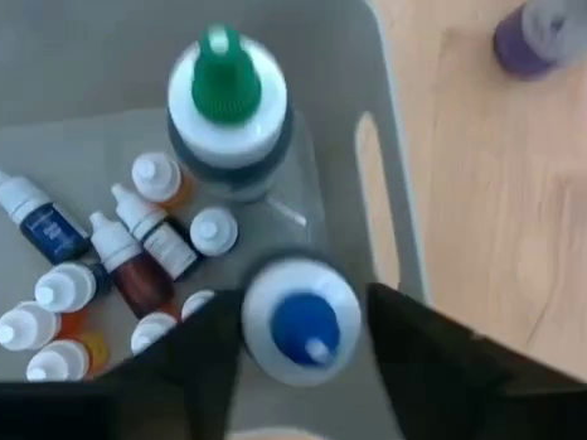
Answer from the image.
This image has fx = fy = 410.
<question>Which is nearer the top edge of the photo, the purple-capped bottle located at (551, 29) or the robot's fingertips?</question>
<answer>the purple-capped bottle located at (551, 29)</answer>
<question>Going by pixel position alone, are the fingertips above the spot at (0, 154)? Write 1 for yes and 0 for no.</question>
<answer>0</answer>
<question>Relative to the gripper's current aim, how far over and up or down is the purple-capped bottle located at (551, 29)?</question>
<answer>right by 108 mm, up by 74 mm</answer>
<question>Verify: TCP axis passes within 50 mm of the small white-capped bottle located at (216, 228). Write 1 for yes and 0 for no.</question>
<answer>1</answer>
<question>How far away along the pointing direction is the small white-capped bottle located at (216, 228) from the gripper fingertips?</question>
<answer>54 mm</answer>
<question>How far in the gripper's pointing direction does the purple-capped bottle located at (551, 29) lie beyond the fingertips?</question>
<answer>92 mm</answer>
